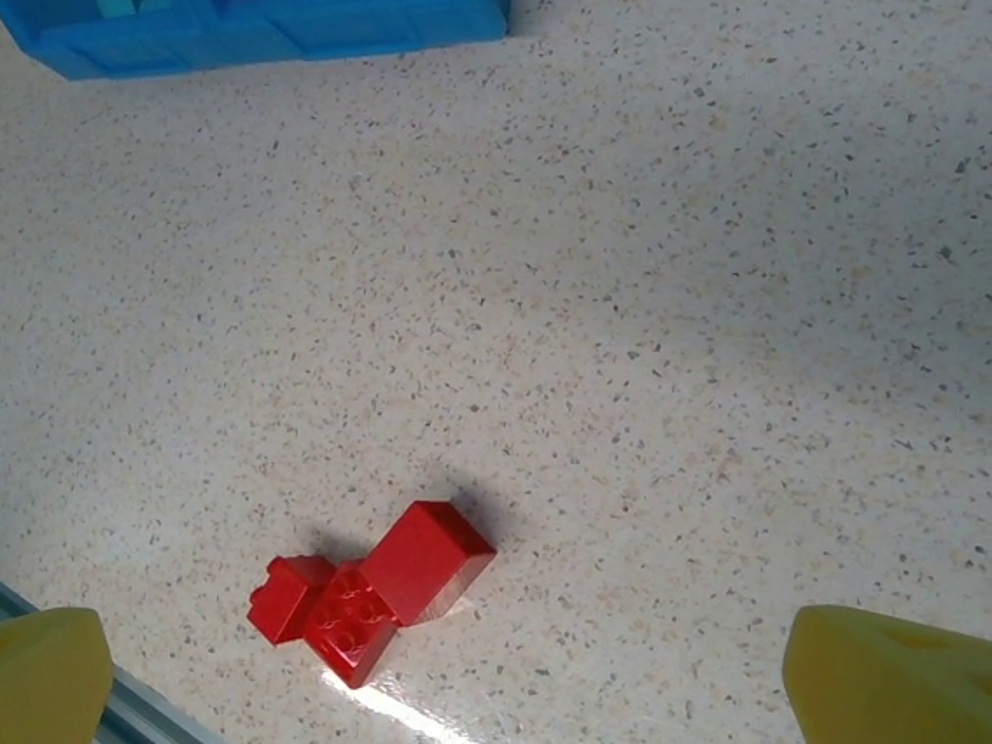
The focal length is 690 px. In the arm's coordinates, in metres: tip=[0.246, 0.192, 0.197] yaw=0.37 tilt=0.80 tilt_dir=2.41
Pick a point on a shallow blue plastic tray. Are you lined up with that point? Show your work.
Shallow blue plastic tray: pixel (235, 13)
Where the gripper would land if lowered straight down: (653, 582)
Error right in the picture ≈ -0.166 m
Error up in the picture ≈ 0.268 m
Picture right, in the arm's axes = (cos(yaw), sin(yaw)) = (cos(0.37), sin(0.37)) = (0.932, 0.362)
Picture up, in the arm's axes = (-sin(yaw), cos(yaw)) = (-0.362, 0.932)
Move = error right · picture right + error up · picture up = -0.166 · (0.932, 0.362) + 0.268 · (-0.362, 0.932) = (-0.252, 0.190) m
Target = tip + move = (0.246, 0.192) + (-0.252, 0.190) = (-0.006, 0.382) m
Length of the move = √((-0.252)² + 0.190²) = 0.316 m
Lined up (within 0.02 m)? 0.316 ≥ 0.02, so no
